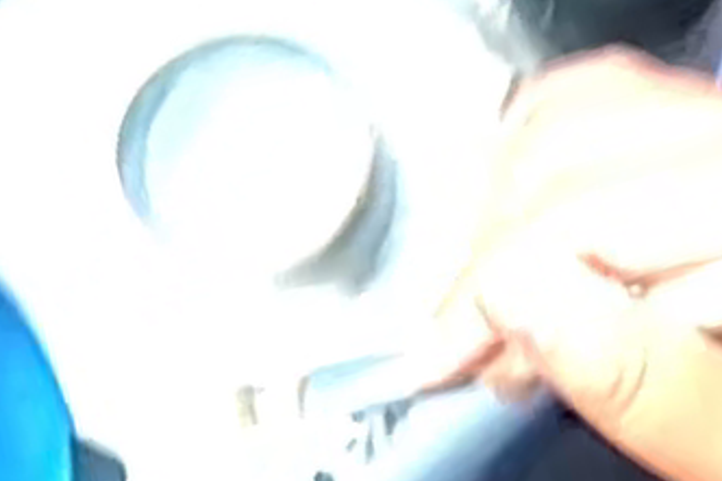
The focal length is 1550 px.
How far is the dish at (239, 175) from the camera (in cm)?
50.3
